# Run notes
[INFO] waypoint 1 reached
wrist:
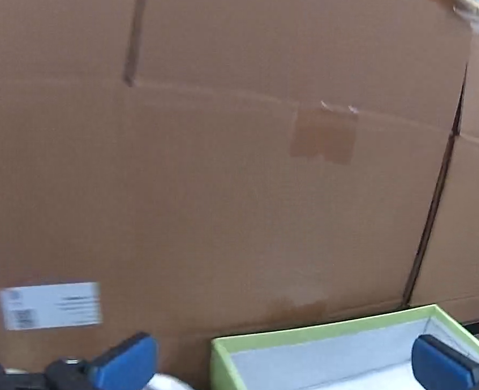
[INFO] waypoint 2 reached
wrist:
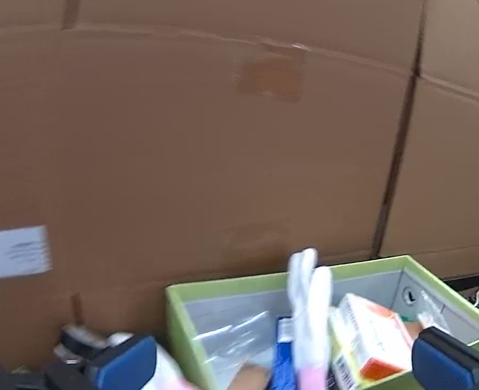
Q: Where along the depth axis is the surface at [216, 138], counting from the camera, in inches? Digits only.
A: 12.9
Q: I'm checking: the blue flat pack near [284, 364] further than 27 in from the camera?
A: No.
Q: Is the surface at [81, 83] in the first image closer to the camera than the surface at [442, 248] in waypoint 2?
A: Yes.
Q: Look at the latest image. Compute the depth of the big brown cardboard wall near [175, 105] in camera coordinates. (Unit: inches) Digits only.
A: 11.9
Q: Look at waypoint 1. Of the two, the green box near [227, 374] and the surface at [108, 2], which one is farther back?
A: green box near [227, 374]
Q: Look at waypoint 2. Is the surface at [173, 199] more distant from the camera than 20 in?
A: No.
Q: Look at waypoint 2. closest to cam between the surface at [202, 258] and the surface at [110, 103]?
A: surface at [110, 103]
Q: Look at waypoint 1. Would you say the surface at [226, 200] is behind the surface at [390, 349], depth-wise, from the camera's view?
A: No.
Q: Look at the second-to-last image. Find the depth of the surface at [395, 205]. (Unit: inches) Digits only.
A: 15.7
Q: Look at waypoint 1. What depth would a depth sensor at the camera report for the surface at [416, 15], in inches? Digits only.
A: 13.1
